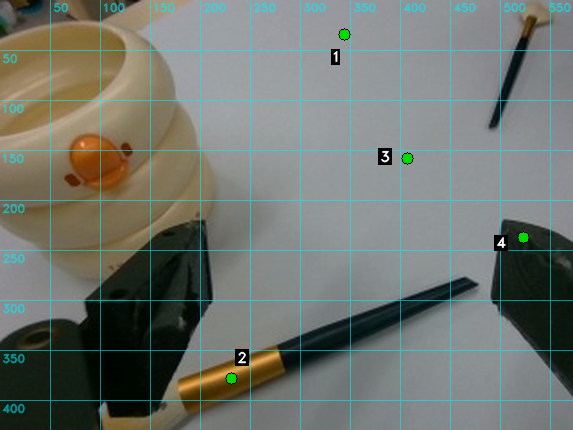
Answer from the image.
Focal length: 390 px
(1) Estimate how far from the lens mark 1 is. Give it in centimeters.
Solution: 33.9 centimetres
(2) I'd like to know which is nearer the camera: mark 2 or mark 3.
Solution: Mark 2
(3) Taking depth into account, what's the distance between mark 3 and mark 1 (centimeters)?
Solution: 15.7 centimetres
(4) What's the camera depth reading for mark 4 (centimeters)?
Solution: 8.2 centimetres
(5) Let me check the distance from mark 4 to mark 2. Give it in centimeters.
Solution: 13.6 centimetres
